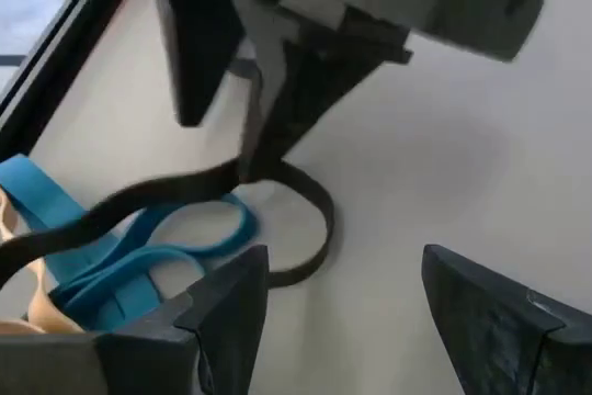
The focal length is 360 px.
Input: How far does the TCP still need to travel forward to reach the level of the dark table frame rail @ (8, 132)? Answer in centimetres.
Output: 11.2 centimetres
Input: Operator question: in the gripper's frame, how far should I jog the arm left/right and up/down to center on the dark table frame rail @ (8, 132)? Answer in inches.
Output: left: 7.5 inches, then up: 0.9 inches
